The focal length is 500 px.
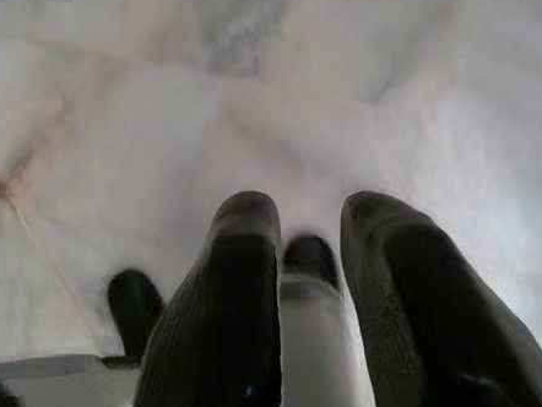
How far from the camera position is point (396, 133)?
621 millimetres

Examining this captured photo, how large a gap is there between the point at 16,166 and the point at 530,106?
0.697m

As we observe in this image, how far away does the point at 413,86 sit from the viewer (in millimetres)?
618

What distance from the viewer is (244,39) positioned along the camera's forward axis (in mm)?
647

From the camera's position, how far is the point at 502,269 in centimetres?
61.5

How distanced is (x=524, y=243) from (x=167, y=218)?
0.449m

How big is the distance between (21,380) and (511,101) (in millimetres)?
598

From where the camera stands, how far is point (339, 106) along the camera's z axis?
24.81 inches

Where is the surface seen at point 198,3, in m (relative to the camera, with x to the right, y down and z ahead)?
(-0.101, -0.277, 0.657)

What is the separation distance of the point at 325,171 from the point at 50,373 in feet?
1.266

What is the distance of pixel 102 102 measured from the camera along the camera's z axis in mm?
677

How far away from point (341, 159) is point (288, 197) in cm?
8.3

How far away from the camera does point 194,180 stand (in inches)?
25.85

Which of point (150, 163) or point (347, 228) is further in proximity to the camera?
point (150, 163)

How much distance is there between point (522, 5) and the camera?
60.1cm

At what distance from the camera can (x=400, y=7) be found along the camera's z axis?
619mm

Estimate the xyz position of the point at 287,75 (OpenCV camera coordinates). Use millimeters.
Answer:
(21, -168, 639)

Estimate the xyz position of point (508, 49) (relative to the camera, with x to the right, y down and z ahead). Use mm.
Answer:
(289, -188, 604)

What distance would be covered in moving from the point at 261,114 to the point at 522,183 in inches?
13.04
